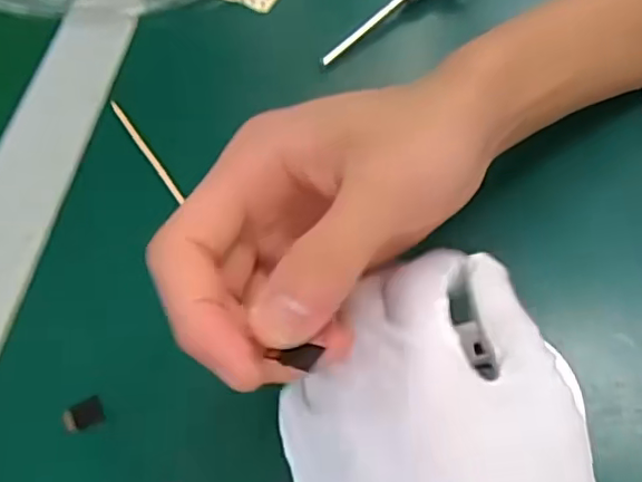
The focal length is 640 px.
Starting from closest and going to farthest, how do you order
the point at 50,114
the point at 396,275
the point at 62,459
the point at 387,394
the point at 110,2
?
the point at 387,394 < the point at 396,275 < the point at 62,459 < the point at 50,114 < the point at 110,2

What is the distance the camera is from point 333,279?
184 mm

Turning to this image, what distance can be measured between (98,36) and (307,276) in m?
0.26

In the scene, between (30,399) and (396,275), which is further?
(30,399)

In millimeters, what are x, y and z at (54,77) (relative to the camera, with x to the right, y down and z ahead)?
(-141, -90, 361)

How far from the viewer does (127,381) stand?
280 mm

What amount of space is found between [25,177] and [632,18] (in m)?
0.30

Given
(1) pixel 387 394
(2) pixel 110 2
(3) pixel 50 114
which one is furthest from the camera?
(2) pixel 110 2

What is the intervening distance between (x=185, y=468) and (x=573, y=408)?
0.480ft

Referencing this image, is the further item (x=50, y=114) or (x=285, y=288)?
(x=50, y=114)

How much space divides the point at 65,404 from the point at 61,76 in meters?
0.18

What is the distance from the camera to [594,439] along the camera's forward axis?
434 mm

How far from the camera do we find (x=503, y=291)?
0.772 feet

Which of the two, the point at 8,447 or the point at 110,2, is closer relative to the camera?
the point at 8,447

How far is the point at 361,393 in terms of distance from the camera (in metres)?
0.21

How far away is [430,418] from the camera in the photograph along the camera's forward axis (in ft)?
0.65

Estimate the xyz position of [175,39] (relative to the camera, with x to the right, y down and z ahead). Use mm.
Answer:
(-83, -120, 381)

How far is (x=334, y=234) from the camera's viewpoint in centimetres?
18.6

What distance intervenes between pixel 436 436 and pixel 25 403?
0.17 meters

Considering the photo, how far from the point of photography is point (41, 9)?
0.39 metres

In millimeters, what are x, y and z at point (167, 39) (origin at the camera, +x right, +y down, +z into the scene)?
(-88, -120, 381)

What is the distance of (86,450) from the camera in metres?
0.27

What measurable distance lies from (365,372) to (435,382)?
0.02 m
